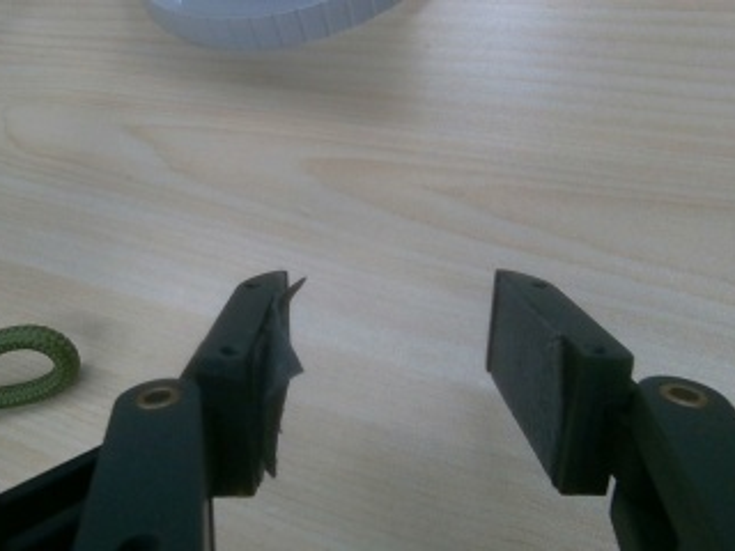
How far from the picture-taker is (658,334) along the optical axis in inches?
5.45

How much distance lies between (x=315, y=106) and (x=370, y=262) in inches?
2.90

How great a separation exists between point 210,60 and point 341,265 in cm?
12.2

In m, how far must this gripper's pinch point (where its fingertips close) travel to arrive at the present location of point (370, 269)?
0.049

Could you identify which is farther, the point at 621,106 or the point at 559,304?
the point at 621,106

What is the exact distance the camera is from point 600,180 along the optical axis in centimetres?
16.1

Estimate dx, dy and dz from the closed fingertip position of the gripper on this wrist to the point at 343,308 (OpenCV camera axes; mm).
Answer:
(-12, 4, 43)

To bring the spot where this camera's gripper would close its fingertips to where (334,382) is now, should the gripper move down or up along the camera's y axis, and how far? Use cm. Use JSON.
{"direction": "down", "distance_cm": 2.5}

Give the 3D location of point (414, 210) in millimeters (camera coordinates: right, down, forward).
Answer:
(16, -22, 168)

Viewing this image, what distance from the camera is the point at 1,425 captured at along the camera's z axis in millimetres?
156

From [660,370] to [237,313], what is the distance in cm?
11.2

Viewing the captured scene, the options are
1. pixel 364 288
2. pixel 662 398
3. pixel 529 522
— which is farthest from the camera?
pixel 364 288

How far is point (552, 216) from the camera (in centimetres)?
15.9

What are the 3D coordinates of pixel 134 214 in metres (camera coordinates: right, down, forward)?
(-0.089, -0.023, 0.186)

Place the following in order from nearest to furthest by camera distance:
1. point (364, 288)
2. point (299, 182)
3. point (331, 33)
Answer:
point (364, 288) < point (299, 182) < point (331, 33)

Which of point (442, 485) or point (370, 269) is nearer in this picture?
point (442, 485)

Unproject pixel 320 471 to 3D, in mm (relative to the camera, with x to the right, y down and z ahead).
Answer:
(-13, 54, 136)

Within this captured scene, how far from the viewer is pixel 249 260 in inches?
6.66

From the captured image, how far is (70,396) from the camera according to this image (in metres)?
0.157

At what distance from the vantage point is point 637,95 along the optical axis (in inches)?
6.83

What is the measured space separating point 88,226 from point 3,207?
0.045 metres

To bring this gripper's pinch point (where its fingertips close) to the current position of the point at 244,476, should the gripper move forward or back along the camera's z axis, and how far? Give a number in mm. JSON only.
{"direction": "back", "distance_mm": 39}

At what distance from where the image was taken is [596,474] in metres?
0.077

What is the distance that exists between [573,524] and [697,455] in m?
0.076

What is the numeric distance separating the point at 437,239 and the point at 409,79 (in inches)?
2.84

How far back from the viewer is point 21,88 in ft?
0.753

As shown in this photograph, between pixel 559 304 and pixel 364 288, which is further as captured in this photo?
pixel 364 288
